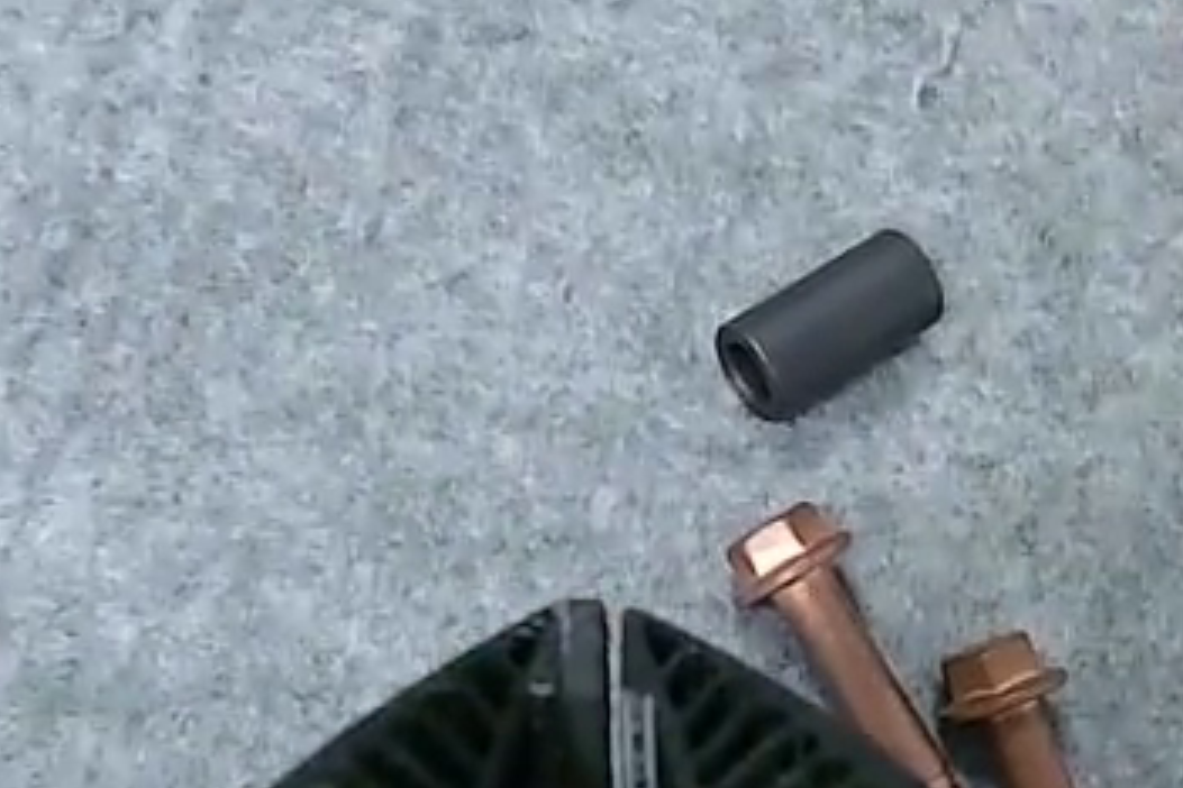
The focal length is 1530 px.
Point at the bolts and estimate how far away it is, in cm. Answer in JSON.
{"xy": [851, 651], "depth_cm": 21.6}
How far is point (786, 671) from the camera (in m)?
0.23
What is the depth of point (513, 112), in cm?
25.8
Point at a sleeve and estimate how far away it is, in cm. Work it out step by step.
Pixel: (827, 321)
Endpoints: (732, 388), (934, 267)
Size in the image = sqrt((934 - 732)**2 + (388 - 267)**2) = 235 px
Real size ~ 3.7 cm
Depth = focal length * real size / size in the image = 1530 * 3.7 / 235 = 24.1 cm
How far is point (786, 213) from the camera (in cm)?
25.8
